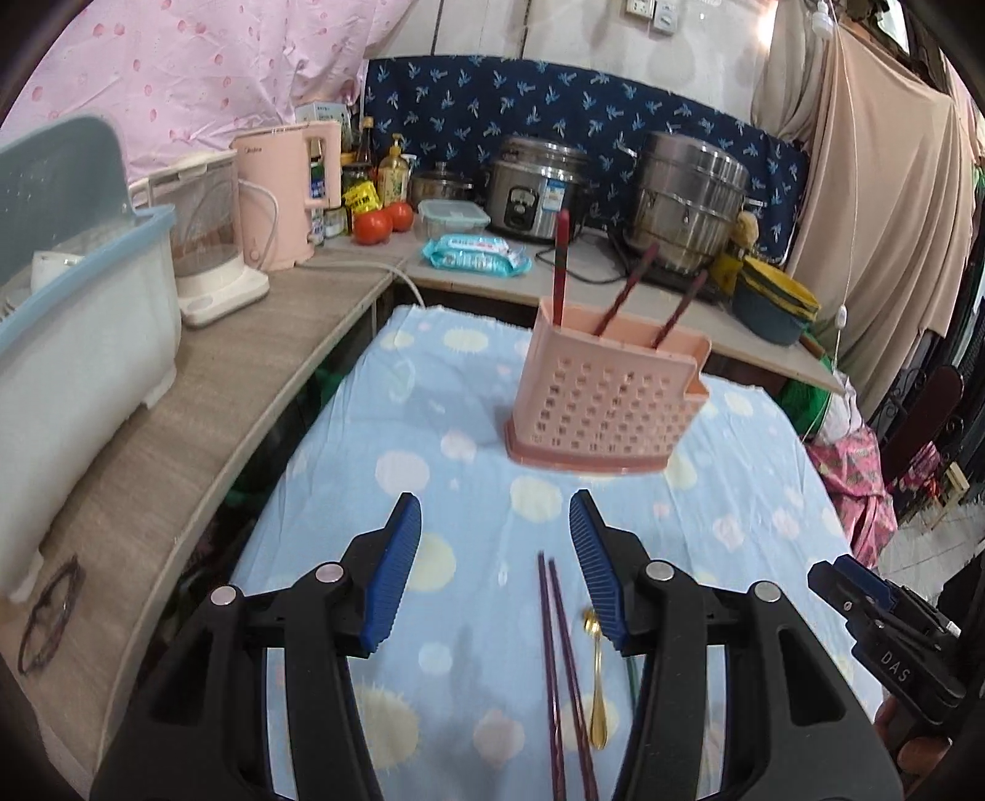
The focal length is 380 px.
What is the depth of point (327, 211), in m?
0.70
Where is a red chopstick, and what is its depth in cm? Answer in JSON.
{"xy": [638, 273], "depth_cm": 31.1}
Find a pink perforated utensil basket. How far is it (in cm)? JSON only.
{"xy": [600, 404], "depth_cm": 31.7}
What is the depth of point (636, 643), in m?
0.06
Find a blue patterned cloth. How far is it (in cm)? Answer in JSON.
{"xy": [453, 106], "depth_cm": 87.8}
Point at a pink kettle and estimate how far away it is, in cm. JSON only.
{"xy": [271, 157], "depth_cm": 40.6}
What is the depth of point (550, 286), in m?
0.68
